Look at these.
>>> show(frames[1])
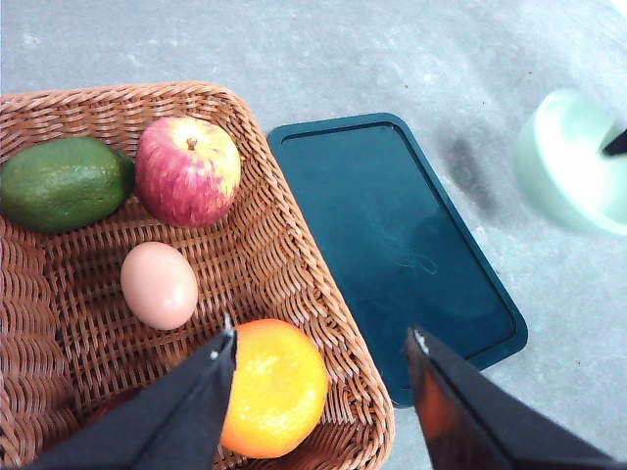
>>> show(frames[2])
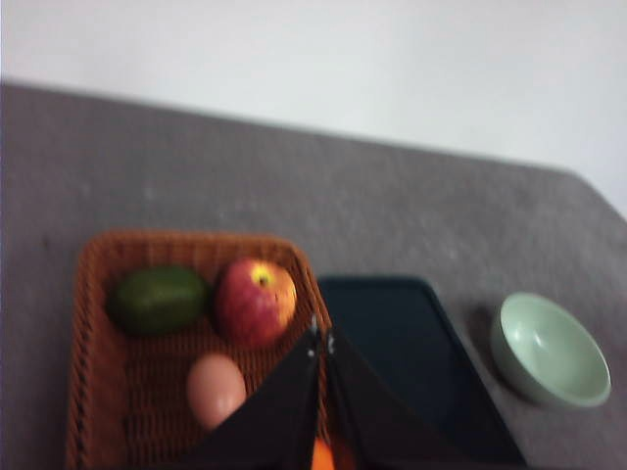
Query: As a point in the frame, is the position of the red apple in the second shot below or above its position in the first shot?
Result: below
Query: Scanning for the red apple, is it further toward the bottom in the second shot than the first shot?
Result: yes
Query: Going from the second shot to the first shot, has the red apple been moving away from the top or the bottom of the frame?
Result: the bottom
